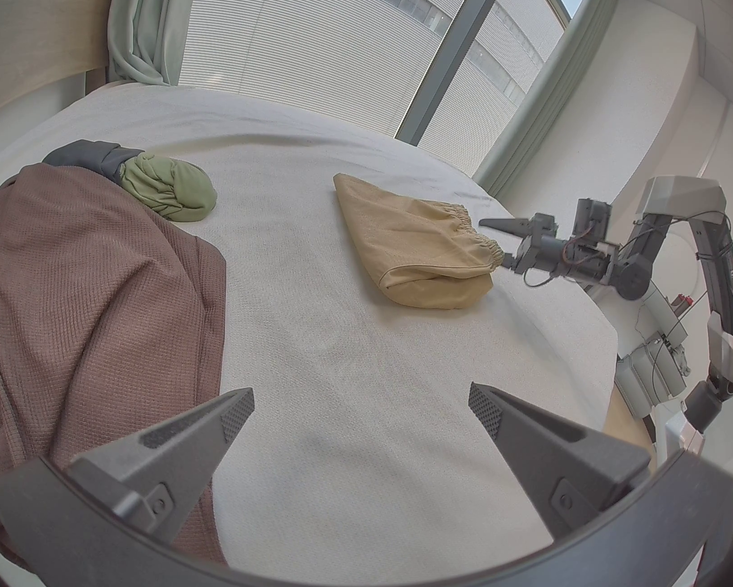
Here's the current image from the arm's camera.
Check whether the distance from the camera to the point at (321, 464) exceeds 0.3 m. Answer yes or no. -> No.
